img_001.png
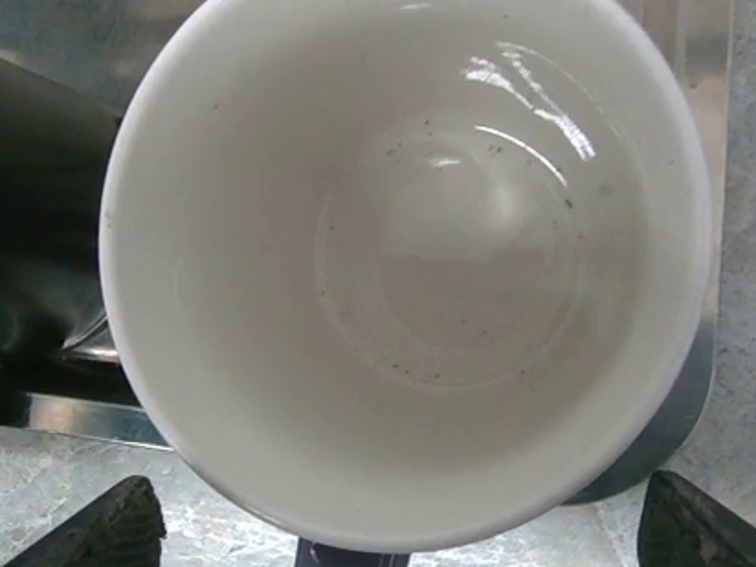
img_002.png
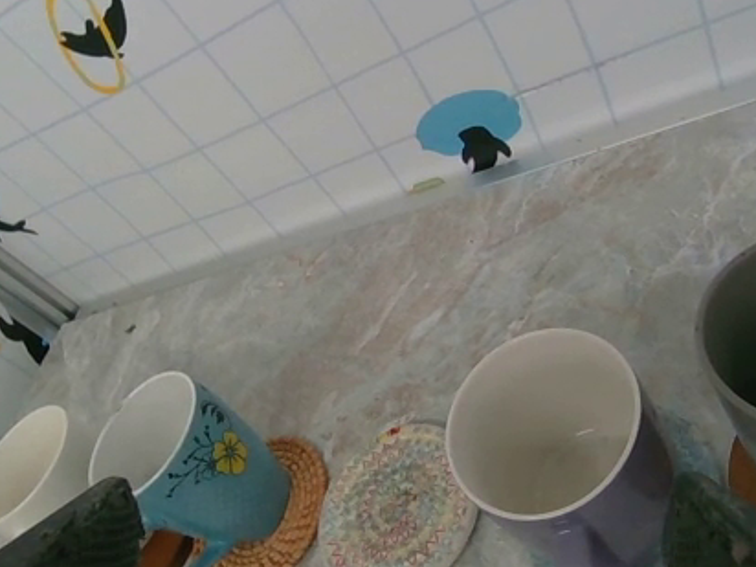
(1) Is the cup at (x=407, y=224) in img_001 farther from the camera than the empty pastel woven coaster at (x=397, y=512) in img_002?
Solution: no
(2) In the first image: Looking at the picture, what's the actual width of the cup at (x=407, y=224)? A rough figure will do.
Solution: 3 in
